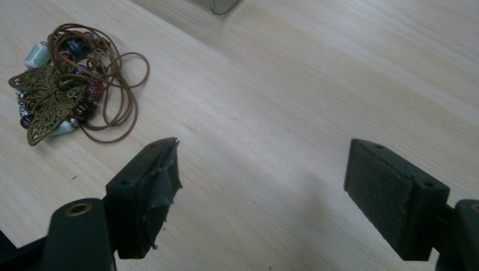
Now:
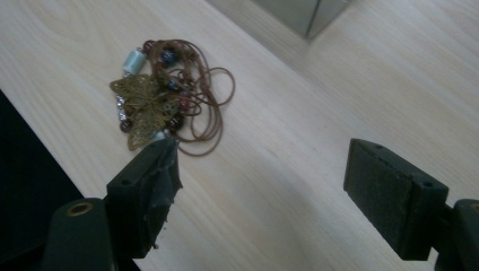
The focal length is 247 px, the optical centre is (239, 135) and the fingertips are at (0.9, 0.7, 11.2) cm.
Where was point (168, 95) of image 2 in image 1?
[73, 82]
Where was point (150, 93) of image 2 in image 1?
[53, 83]
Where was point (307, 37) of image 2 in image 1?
[218, 13]
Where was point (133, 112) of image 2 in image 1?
[35, 105]
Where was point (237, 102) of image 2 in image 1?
[152, 84]
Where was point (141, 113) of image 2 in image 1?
[43, 105]
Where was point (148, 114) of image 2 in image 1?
[50, 105]
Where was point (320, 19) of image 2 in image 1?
out of view
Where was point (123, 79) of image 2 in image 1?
[24, 73]
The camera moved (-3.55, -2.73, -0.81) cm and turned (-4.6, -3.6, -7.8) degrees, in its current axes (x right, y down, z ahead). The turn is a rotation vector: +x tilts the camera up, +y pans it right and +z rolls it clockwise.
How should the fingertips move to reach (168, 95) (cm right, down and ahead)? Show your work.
Match in image 1: (73, 82)
Lens distortion: small
Corrected for the turn = (73, 82) rotated by (4.6, 3.6, 7.8) degrees = (101, 42)
Parallax in x = 101 - 168 = -67 px
Pixels from centre = 101 - 239 = -138 px
Depth = (focal length * move right - pixels from centre * move ahead) / parallax = (247 * (-3.55) - (-138) * (-0.81)) / (-67) = (-876.85 - 111.78) / (-67) = -988.63 / (-67) = 14.8 cm
Right of the camera = (x - centre x) * depth / focal length = (168 - 239) * 14.8 / 247 = -4.3 cm
Down from the camera = (y - centre y) * depth / focal length = (95 - 135) * 14.8 / 247 = -2.4 cm
From the fingertips = (right, down, depth) - fingertips = (-4.3, -2.4, 14.8) - (0.9, 0.7, 11.2) = (-5.2, -3.1, 3.6) cm
Would closing now pinch that exact spot? no
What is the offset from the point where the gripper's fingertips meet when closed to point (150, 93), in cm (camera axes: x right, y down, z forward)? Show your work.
Match in image 1: (53, 83)
Lens distortion: small
Corrected for the turn = (53, 83) rotated by (4.6, 3.6, 7.8) degrees = (82, 41)
Parallax in x = 82 - 150 = -68 px
Pixels from centre = 82 - 239 = -157 px
Depth = (focal length * move right - pixels from centre * move ahead) / parallax = (247 * (-3.55) - (-157) * (-0.81)) / (-68) = (-876.85 - 127.17) / (-68) = -1004.02 / (-68) = 14.8 cm
Right of the camera = (x - centre x) * depth / focal length = (150 - 239) * 14.8 / 247 = -5.3 cm
Down from the camera = (y - centre y) * depth / focal length = (93 - 135) * 14.8 / 247 = -2.5 cm
From the fingertips = (right, down, depth) - fingertips = (-5.3, -2.5, 14.8) - (0.9, 0.7, 11.2) = (-6.2, -3.2, 3.6) cm
Would closing now pinch that exact spot? no
